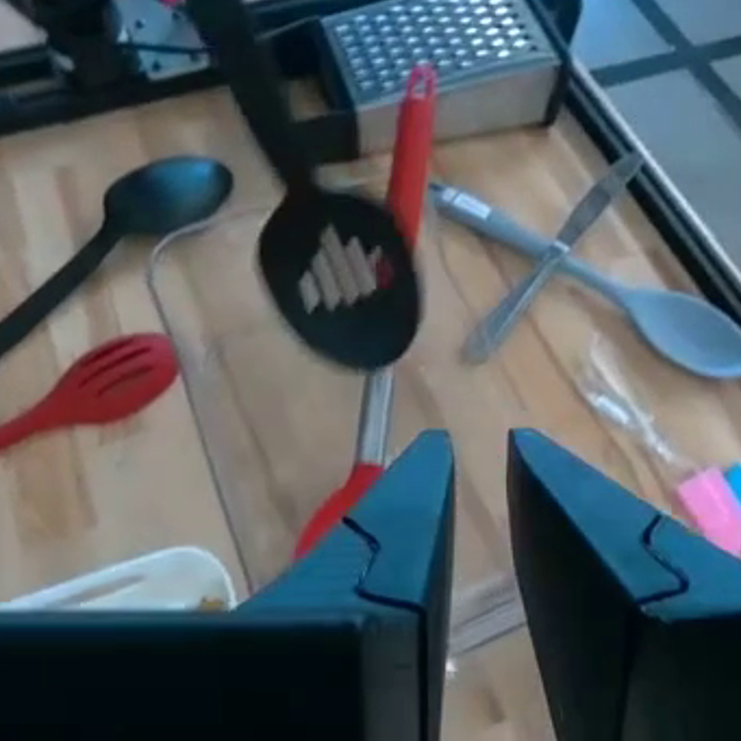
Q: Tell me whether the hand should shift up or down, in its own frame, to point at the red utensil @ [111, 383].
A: The gripper should go down.
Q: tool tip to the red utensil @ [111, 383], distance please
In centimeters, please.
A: 39.9 centimeters, roughly.
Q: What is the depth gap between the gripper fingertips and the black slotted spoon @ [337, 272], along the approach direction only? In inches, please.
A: It's 8.6 inches.
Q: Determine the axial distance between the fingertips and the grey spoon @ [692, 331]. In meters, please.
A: Something like 0.381 meters.
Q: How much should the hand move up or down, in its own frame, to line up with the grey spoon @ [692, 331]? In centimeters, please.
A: The gripper should go 11.3 centimeters down.
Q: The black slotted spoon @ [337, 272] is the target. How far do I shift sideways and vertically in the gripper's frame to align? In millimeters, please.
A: You'd move 51 millimeters left and 28 millimeters down.
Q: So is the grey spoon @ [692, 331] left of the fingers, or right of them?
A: Right, I think.
